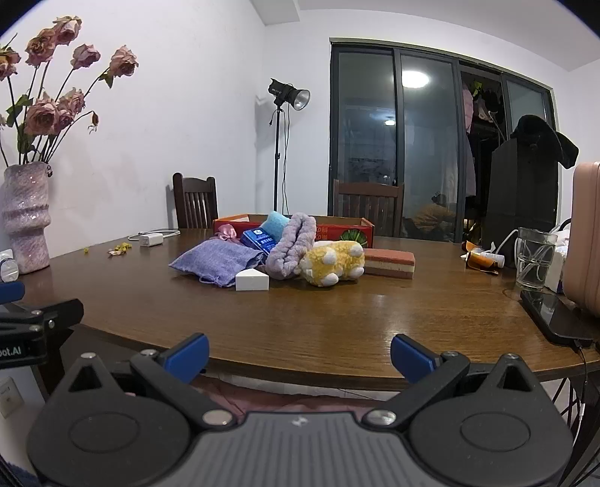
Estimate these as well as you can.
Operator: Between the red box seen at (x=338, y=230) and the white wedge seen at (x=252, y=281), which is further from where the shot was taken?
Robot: red box
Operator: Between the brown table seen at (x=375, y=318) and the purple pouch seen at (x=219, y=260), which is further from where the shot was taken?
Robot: purple pouch
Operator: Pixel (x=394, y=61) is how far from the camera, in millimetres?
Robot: 1846
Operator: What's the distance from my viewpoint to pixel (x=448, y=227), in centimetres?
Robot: 220.5
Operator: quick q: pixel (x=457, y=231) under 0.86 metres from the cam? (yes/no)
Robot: No.
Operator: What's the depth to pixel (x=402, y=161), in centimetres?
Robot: 209.3
